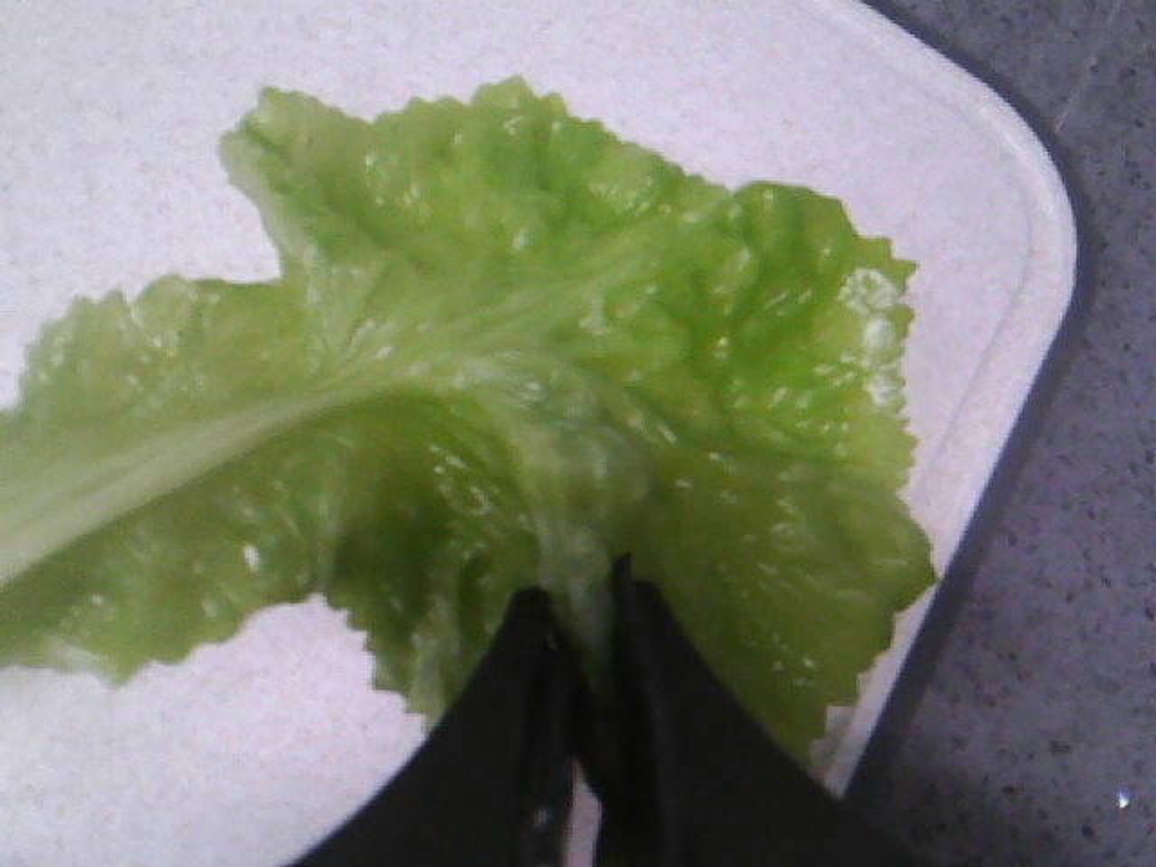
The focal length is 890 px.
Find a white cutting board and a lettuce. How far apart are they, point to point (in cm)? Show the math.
White cutting board: at (235, 754), depth ≈ 12.5 cm
Lettuce: at (535, 353), depth ≈ 13.2 cm
Difference across the image ≈ 7.0 cm
Depth difference = 13.2 - 12.5 = 0.7 cm
Distance = sqrt(difference across the image^2 + depth difference^2) = sqrt(7.0^2 + 0.7^2) = 7.0 cm
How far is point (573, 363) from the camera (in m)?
0.133
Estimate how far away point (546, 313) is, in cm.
13.7
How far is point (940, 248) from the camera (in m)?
0.172
